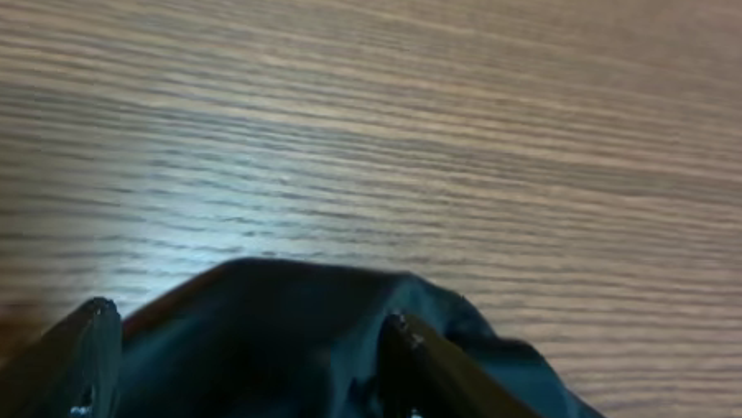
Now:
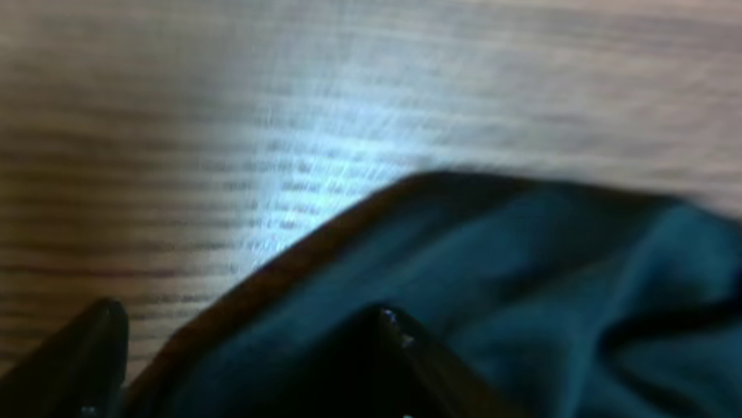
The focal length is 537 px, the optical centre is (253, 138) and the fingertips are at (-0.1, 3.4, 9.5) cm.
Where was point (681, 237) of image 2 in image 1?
[411, 301]
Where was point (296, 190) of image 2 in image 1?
[129, 274]
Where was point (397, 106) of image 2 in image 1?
[215, 204]
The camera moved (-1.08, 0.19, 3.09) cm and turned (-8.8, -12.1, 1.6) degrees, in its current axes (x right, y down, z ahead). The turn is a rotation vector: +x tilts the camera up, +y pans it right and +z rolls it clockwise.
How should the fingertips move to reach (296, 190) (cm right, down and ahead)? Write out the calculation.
Match in image 1: (129, 274)
Lens distortion: small
Without the rotation = (129, 274) rotated by (8.8, 12.1, -1.6) degrees = (249, 188)
Parallax in x = 249 - 296 = -47 px
Pixels from centre = 249 - 253 = -4 px
Depth = (focal length × move right - pixels from centre × move ahead) / parallax = (537 × (-1.08) - (-4) × 3.09) / (-47) = (-579.96 - (-12.36)) / (-47) = -567.6 / (-47) = 12.1 cm
Right of the camera = (x - centre x) × depth / focal length = (296 - 253) × 12.1 / 537 = 1.0 cm
Down from the camera = (y - centre y) × depth / focal length = (190 - 138) × 12.1 / 537 = 1.2 cm
From the fingertips = (right, down, depth) - fingertips = (1.0, 1.2, 12.1) - (-0.1, 3.4, 9.5) = (1.1, -2.2, 2.6) cm
Would the fingertips close on that exact spot? no
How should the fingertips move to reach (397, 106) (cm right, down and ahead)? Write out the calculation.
Match in image 1: (215, 204)
Lens distortion: small
Without the rotation = (215, 204) rotated by (8.8, 12.1, -1.6) degrees = (330, 121)
Parallax in x = 330 - 397 = -67 px
Pixels from centre = 330 - 253 = 77 px
Depth = (focal length × move right - pixels from centre × move ahead) / parallax = (537 × (-1.08) - 77 × 3.09) / (-67) = (-579.96 - 237.93) / (-67) = -817.89 / (-67) = 12.2 cm
Right of the camera = (x - centre x) × depth / focal length = (397 - 253) × 12.2 / 537 = 3.3 cm
Down from the camera = (y - centre y) × depth / focal length = (106 - 138) × 12.2 / 537 = -0.7 cm
From the fingertips = (right, down, depth) - fingertips = (3.3, -0.7, 12.2) - (-0.1, 3.4, 9.5) = (3.4, -4.1, 2.7) cm
Would the fingertips close on that exact spot? no
